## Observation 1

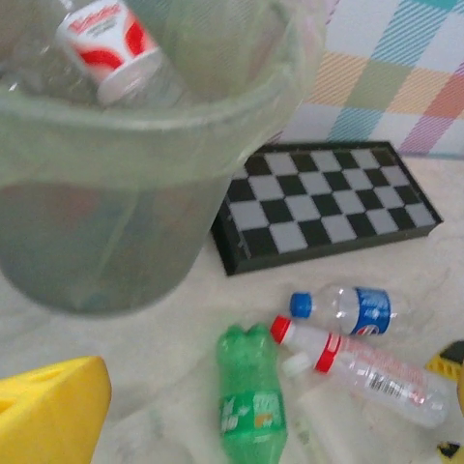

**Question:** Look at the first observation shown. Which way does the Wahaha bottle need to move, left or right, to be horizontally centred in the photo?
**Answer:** Left

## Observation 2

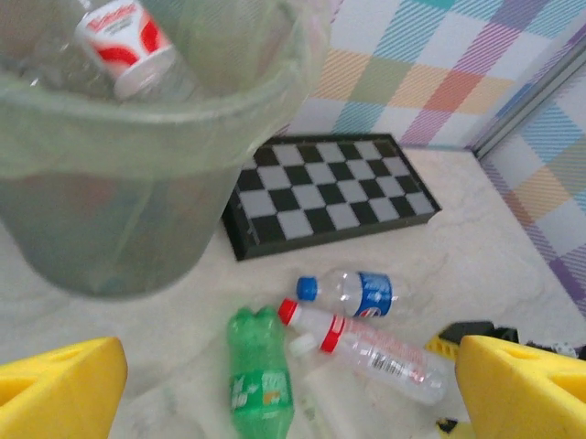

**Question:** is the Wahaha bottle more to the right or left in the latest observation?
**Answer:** Right

